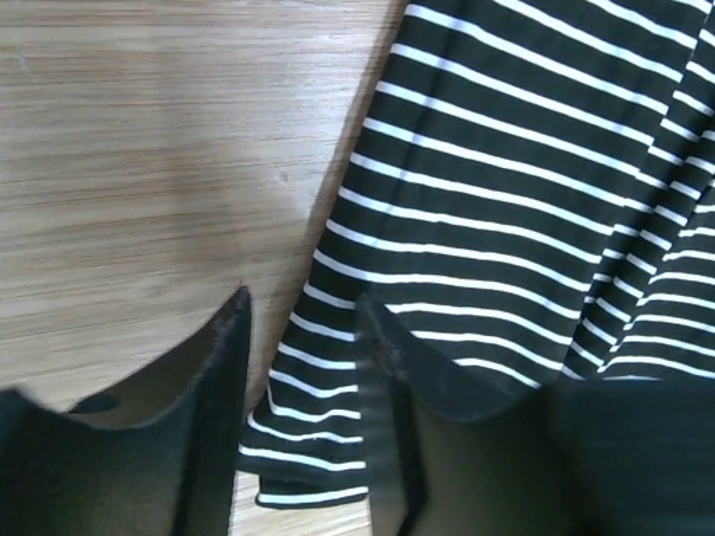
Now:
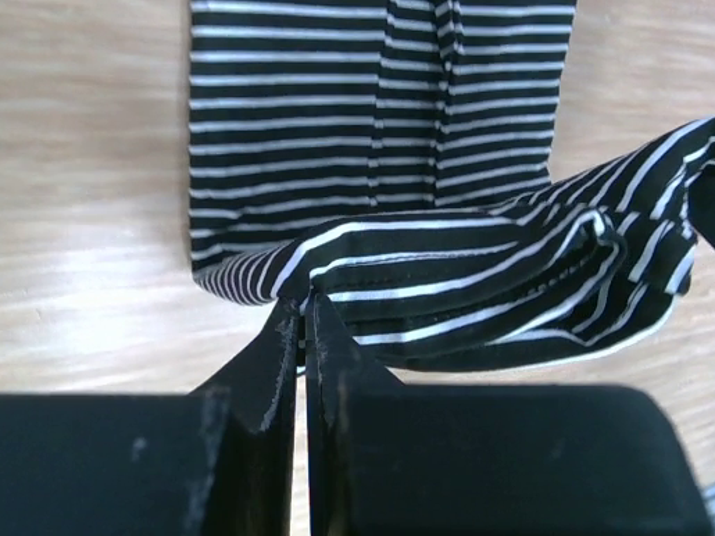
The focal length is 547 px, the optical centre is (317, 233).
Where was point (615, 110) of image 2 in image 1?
out of view
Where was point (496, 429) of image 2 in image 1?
on the gripper
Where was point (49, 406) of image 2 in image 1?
on the gripper
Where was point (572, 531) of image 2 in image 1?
on the gripper
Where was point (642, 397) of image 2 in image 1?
on the gripper
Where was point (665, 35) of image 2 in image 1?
out of view
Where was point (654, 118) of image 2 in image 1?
out of view
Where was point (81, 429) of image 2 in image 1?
on the gripper
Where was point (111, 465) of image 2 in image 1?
on the gripper
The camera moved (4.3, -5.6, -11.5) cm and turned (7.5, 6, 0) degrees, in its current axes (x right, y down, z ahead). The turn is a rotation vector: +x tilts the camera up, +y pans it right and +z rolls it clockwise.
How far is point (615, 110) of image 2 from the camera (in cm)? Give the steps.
Same point in image 1: out of view, so can't triangulate
Depth ≈ 33.9 cm
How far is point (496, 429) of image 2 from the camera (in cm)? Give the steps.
Same point in image 1: it moves with the camera, so can't triangulate
Depth ≈ 3.3 cm
